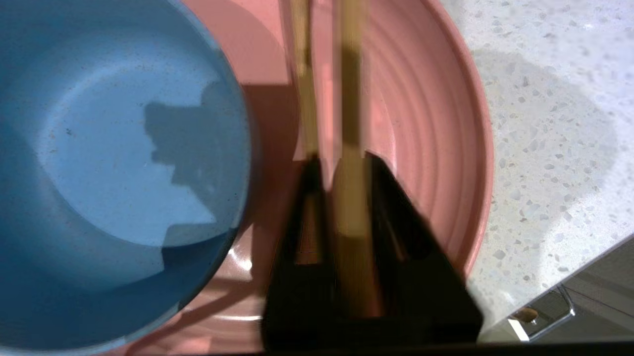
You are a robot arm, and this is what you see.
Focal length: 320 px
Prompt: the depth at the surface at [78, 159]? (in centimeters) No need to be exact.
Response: The surface at [78, 159] sits about 15 cm away.

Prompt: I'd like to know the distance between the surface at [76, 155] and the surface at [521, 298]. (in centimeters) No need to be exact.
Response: approx 21 cm

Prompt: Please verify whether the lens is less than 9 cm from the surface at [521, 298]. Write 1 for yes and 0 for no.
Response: 0

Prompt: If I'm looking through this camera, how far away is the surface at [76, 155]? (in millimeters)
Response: The surface at [76, 155] sits about 146 mm away.

